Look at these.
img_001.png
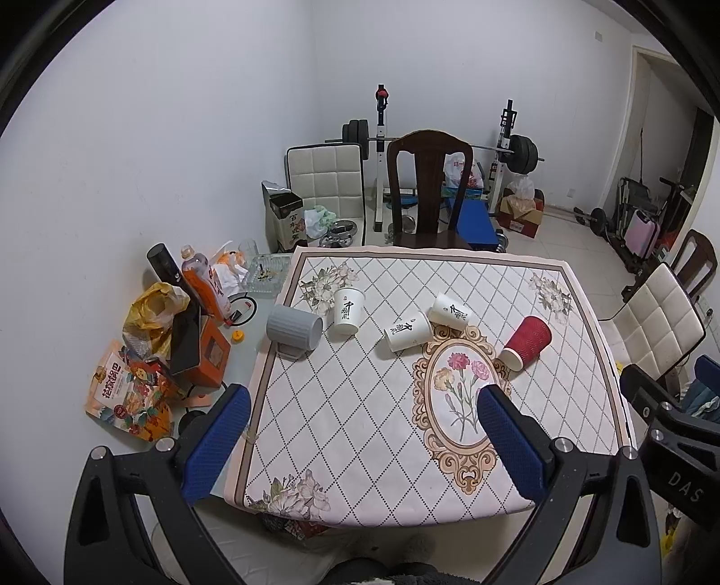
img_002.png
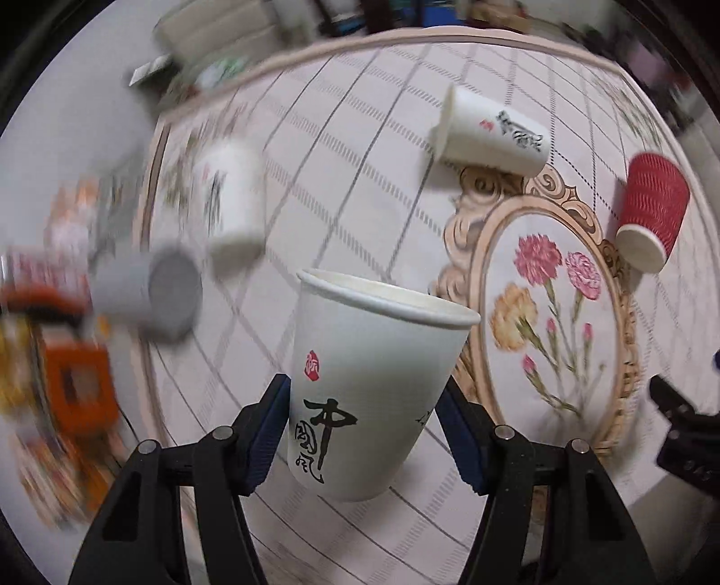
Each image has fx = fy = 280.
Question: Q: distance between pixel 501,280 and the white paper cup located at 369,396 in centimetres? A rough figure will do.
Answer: 18

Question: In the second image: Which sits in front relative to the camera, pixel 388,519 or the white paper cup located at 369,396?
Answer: white paper cup located at 369,396

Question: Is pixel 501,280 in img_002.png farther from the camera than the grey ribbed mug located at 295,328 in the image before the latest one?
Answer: No.

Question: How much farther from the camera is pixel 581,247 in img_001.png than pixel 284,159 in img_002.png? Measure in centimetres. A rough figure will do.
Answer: 174

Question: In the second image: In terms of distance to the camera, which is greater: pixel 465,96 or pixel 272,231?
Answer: pixel 272,231

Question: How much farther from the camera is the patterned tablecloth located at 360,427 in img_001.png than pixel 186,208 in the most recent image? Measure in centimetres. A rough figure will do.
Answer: 23

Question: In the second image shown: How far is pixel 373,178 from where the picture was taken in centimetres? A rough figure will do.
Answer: 23

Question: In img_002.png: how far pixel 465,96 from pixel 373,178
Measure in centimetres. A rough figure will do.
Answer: 11

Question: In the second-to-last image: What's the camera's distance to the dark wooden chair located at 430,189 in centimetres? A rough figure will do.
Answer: 126

